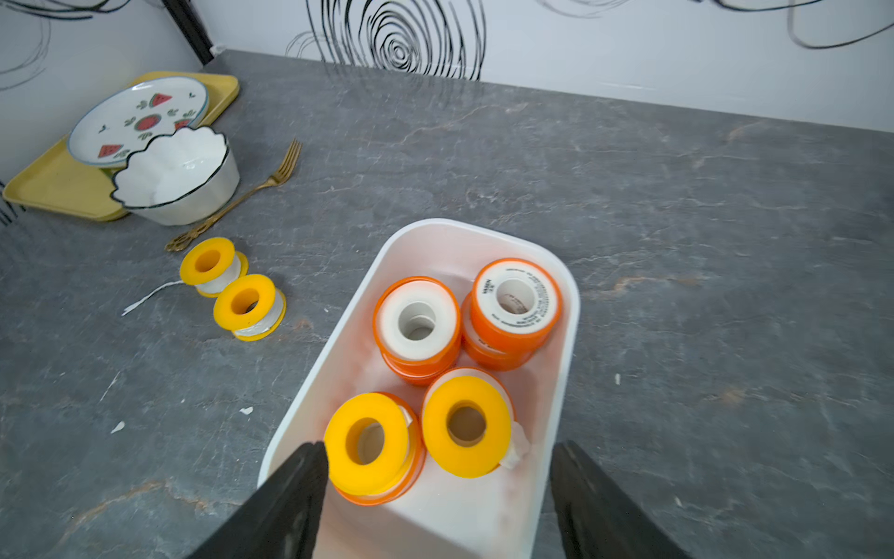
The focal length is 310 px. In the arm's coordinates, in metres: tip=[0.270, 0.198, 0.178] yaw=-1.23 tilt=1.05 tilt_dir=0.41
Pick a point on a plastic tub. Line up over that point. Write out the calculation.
Plastic tub: pixel (454, 517)
Going straight down, the gripper lands at: (461, 478)
Error right in the image: about -0.008 m
Error up in the image: about -0.020 m
Image right, in the arm's axes = (cos(yaw), sin(yaw)) = (cos(-1.23), sin(-1.23)) = (0.334, -0.942)
Image up, in the arm's axes = (-sin(yaw), cos(yaw)) = (0.942, 0.334)
Move = error right * image right + error up * image up = -0.008 * (0.334, -0.942) + (-0.020) * (0.942, 0.334) = (-0.022, 0.001) m
Target = tip + move = (0.270, 0.198) + (-0.022, 0.001) = (0.248, 0.199) m
Distance to move = sqrt((-0.022)^2 + 0.001^2) = 0.022 m
Lined up already (within 0.02 m)? 0.022 >= 0.02, so no
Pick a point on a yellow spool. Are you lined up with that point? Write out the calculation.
Yellow spool: pixel (470, 453)
Going straight down, the gripper lands at: (461, 478)
Error right in the image: about 0.006 m
Error up in the image: about 0.013 m
Image right, in the arm's axes = (cos(yaw), sin(yaw)) = (cos(-1.23), sin(-1.23)) = (0.334, -0.942)
Image up, in the arm's axes = (-sin(yaw), cos(yaw)) = (0.942, 0.334)
Move = error right * image right + error up * image up = 0.006 * (0.334, -0.942) + 0.013 * (0.942, 0.334) = (0.014, -0.001) m
Target = tip + move = (0.270, 0.198) + (0.014, -0.001) = (0.284, 0.197) m
Distance to move = sqrt(0.014^2 + (-0.001)^2) = 0.014 m
Lined up (within 0.02 m)? 0.014 < 0.02, so yes
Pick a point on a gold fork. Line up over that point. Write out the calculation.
Gold fork: pixel (181, 241)
Going straight down, the gripper lands at: (461, 478)
Error right in the image: about -0.333 m
Error up in the image: about 0.231 m
Image right, in the arm's axes = (cos(yaw), sin(yaw)) = (cos(-1.23), sin(-1.23)) = (0.334, -0.942)
Image up, in the arm's axes = (-sin(yaw), cos(yaw)) = (0.942, 0.334)
Move = error right * image right + error up * image up = -0.333 * (0.334, -0.942) + 0.231 * (0.942, 0.334) = (0.106, 0.391) m
Target = tip + move = (0.270, 0.198) + (0.106, 0.391) = (0.376, 0.589) m
Distance to move = sqrt(0.106^2 + 0.391^2) = 0.405 m
Lined up already (within 0.02 m)? 0.405 >= 0.02, so no
